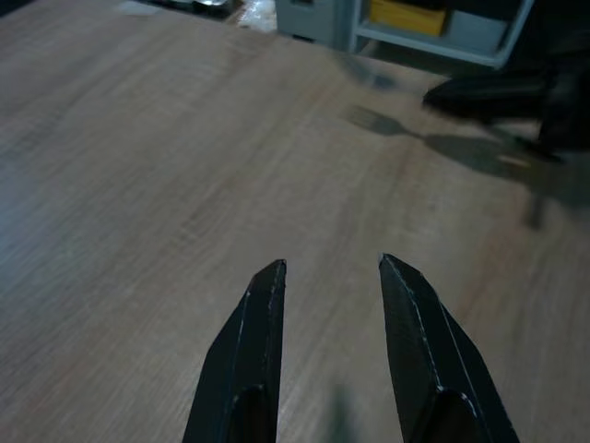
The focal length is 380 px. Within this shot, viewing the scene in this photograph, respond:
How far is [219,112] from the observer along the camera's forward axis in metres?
0.31

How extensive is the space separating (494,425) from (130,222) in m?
0.23

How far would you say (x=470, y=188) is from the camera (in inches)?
10.02

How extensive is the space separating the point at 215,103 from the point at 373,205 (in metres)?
0.16

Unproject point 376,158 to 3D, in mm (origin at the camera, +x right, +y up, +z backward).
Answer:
(56, 44, -272)

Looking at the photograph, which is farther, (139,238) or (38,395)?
(139,238)

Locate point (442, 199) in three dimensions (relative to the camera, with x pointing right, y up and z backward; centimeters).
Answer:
(9.5, 1.3, -24.9)

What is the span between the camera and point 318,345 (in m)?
0.19

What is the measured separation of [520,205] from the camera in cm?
24.6

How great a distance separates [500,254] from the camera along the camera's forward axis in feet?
0.74

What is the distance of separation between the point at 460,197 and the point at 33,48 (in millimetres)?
432

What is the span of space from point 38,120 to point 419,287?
0.34 meters

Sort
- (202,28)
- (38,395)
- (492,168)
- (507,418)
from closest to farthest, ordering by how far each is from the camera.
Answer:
(507,418), (38,395), (492,168), (202,28)

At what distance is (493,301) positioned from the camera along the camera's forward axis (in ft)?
0.68

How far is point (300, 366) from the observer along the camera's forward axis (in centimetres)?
18.6

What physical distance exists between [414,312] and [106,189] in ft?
0.79

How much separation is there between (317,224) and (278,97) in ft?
0.45

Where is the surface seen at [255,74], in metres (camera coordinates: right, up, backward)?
(-0.039, 0.131, -0.340)

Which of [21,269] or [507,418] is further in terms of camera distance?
[21,269]

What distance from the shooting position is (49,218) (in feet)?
0.80

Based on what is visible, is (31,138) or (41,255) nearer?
(41,255)

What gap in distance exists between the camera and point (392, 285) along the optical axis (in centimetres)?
9.5

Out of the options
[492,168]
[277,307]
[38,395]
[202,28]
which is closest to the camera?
[277,307]
